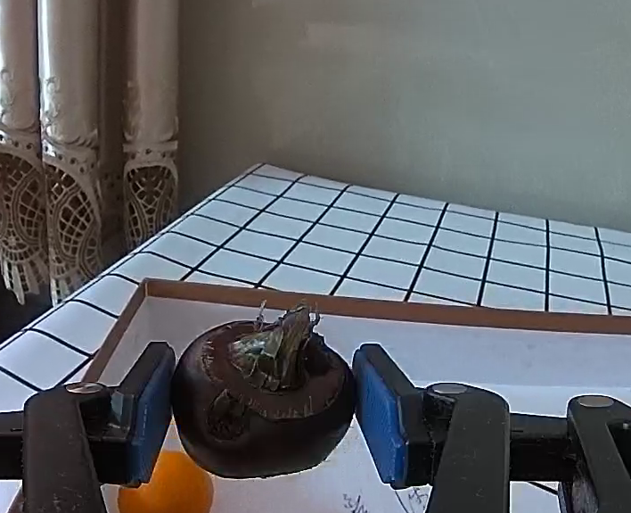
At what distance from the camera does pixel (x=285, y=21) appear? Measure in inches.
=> 25.0 inches
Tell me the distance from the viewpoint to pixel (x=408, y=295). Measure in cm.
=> 45.2 centimeters
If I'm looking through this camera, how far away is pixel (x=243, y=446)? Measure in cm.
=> 12.7 centimeters
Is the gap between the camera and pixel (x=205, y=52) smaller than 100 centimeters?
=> Yes
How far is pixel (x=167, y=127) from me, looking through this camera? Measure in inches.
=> 25.5 inches
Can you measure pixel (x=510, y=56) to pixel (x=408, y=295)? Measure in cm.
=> 27.1 centimeters
